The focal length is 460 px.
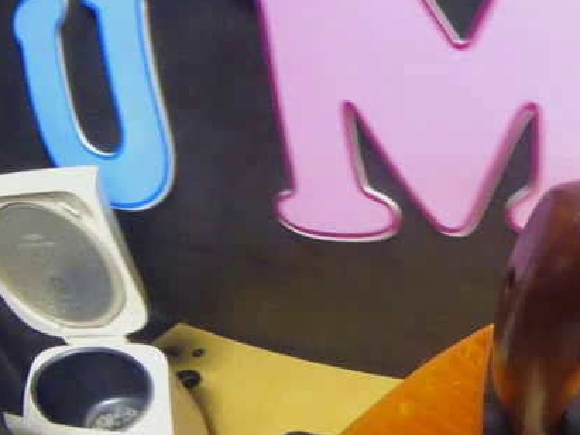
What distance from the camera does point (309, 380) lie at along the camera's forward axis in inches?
26.35

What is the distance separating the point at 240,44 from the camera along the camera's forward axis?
0.347 meters

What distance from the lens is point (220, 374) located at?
71.3cm

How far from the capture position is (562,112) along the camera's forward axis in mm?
254

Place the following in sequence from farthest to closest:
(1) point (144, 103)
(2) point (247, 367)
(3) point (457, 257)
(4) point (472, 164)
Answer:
(2) point (247, 367), (1) point (144, 103), (3) point (457, 257), (4) point (472, 164)

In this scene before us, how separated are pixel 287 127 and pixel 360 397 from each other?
0.446 metres

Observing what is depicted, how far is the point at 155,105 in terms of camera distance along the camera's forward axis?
427 mm

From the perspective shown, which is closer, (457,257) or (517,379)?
(517,379)

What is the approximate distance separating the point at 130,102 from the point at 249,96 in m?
0.154

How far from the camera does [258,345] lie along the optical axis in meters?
0.689

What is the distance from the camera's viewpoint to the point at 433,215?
353 millimetres

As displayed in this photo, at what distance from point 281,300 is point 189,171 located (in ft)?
0.647

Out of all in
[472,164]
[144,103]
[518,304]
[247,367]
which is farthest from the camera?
[247,367]

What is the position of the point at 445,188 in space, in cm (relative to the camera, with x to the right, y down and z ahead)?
(11.8, -2.5, 33.2)

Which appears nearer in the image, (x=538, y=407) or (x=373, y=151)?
(x=538, y=407)

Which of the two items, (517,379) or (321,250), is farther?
(321,250)

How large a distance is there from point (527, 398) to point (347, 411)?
0.562 metres

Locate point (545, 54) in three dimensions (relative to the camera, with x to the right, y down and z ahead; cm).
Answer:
(15.7, -11.8, 23.7)

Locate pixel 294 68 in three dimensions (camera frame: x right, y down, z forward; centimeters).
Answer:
(-0.2, -12.3, 33.0)

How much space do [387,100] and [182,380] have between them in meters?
0.625

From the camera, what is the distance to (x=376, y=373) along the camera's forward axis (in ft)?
1.971

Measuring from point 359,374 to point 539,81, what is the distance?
55.1cm

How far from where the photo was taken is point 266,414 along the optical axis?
2.016ft
